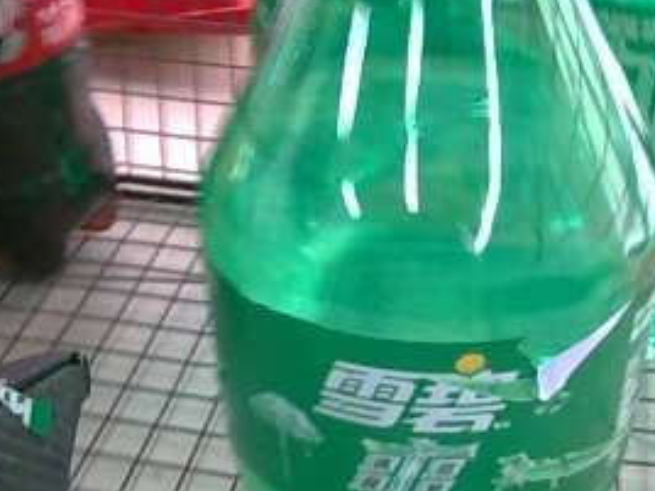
How much distance separates the camera from the spot at (289,326)?
Roughly 11.4 cm.
What depth would a depth sensor at the camera report for the spot at (140,350)?
Around 27.8 cm.
is the spot at (519,91) closer than 4.7 cm to the camera
Return a boolean.
False
Distance from the spot at (370,406) to the spot at (289,326)?
I'd say 1.4 cm.
